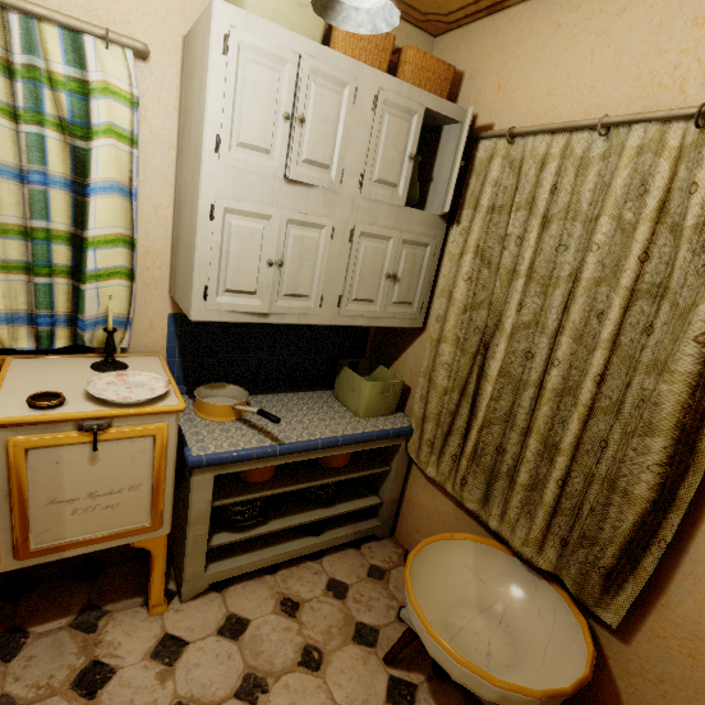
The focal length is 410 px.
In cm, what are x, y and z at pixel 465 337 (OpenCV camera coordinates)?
(57, -7, 209)

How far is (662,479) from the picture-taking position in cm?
136

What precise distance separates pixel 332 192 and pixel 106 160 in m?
0.92

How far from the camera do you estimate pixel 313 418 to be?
2225mm

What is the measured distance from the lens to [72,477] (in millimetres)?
1442

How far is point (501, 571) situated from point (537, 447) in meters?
0.62

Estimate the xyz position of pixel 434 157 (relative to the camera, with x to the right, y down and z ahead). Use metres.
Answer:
(0.44, -1.04, 2.21)

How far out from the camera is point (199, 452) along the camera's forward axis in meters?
1.72

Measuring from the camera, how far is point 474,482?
197cm

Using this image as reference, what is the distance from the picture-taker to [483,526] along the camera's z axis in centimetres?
209

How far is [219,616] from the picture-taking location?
6.24 ft

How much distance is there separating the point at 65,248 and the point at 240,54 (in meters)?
1.06

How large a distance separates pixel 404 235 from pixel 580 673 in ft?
6.15

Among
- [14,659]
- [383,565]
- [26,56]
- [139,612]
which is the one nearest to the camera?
[26,56]

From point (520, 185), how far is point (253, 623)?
2297mm

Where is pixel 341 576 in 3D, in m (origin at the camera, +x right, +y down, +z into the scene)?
(-0.06, 1.24, 2.27)

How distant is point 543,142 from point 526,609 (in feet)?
6.38

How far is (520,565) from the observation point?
1882mm

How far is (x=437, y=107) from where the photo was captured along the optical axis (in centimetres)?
194

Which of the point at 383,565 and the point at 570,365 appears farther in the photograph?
the point at 383,565

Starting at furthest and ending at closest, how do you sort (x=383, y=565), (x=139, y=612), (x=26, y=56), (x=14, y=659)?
(x=383, y=565) → (x=139, y=612) → (x=14, y=659) → (x=26, y=56)

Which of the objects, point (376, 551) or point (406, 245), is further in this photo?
point (376, 551)

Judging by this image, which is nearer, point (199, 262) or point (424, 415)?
point (199, 262)
